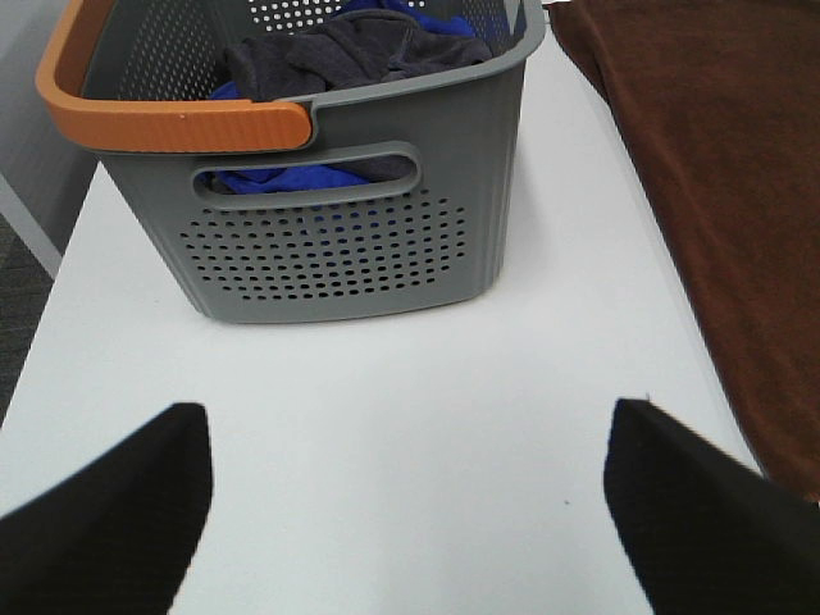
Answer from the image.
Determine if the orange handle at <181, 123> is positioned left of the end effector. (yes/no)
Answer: Yes
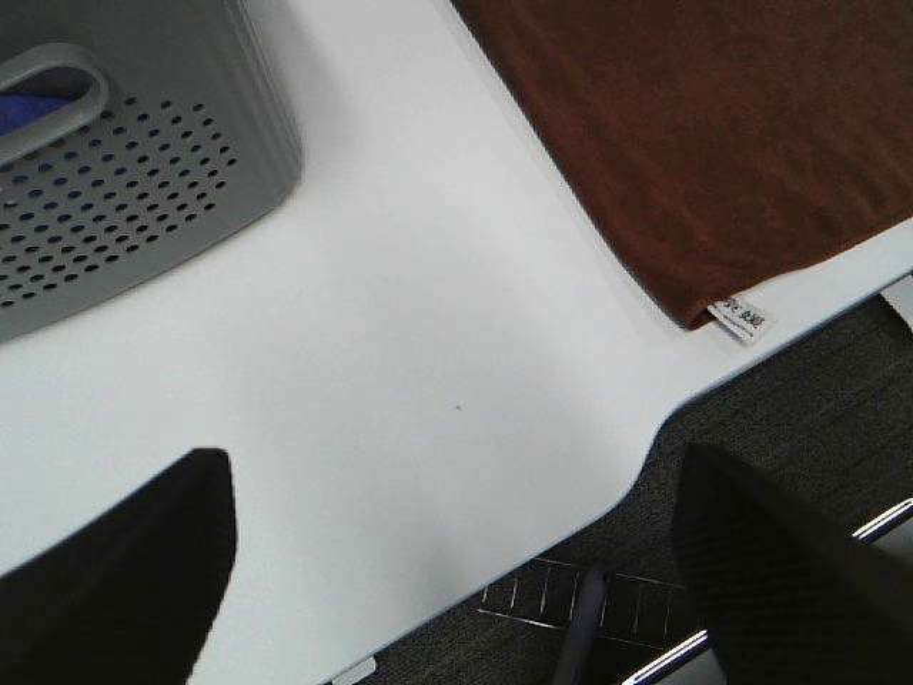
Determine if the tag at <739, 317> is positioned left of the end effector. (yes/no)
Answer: No
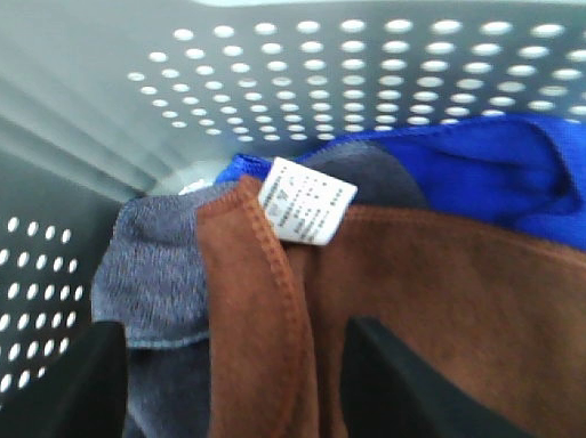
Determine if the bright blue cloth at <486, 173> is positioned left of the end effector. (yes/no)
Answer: No
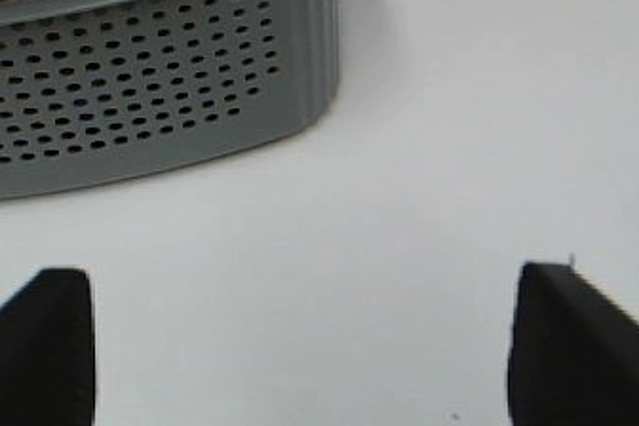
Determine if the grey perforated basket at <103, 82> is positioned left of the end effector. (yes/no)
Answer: Yes
